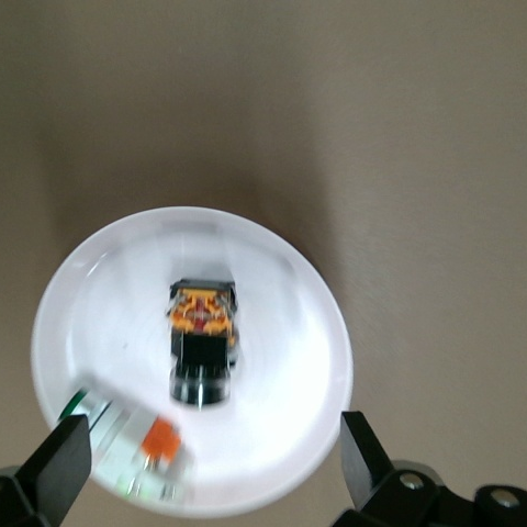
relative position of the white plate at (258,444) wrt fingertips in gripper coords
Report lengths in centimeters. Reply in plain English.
Travel 2.1 centimetres right, 6.0 centimetres down and 8.8 centimetres forward.

